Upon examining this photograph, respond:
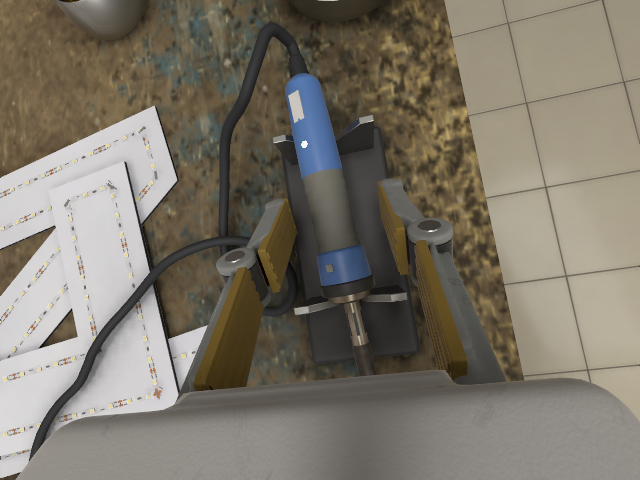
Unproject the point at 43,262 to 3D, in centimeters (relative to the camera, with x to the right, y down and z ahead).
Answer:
(-23.7, 1.9, 27.1)

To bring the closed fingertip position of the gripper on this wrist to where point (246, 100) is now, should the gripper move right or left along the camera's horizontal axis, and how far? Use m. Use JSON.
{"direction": "left", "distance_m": 0.049}

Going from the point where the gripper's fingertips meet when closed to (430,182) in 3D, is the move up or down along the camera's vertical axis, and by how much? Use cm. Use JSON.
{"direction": "up", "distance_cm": 3.1}

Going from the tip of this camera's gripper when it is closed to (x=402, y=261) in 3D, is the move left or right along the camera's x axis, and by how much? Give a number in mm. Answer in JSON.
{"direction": "right", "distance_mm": 27}

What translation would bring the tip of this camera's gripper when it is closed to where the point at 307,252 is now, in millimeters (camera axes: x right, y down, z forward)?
(-17, 19, 52)

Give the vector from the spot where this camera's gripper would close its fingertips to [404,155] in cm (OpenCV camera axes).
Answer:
(5.3, -5.2, 5.8)

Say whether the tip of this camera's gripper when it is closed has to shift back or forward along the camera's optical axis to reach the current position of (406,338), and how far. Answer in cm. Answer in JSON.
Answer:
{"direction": "forward", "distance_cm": 3.7}

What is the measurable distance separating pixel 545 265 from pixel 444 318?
1.039 m

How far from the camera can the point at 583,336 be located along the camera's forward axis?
88.7 centimetres

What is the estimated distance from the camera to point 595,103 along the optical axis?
92.2 centimetres

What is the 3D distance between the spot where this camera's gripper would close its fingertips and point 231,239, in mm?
83

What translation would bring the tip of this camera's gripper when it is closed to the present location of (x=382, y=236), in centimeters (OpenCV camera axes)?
(3.5, 0.7, 4.4)

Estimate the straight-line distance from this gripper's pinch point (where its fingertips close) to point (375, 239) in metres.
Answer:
0.055

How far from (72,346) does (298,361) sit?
18.6 centimetres

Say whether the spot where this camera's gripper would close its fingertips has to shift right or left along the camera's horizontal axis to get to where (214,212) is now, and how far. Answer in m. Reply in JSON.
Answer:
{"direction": "left", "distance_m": 0.092}

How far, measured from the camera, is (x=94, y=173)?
0.865ft

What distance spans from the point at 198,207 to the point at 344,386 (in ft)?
0.743

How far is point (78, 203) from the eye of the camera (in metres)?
0.264

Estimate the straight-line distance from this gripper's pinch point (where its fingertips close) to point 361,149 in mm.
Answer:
75

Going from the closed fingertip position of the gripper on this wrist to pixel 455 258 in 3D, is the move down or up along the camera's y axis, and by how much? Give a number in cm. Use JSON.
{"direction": "down", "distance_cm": 2.2}
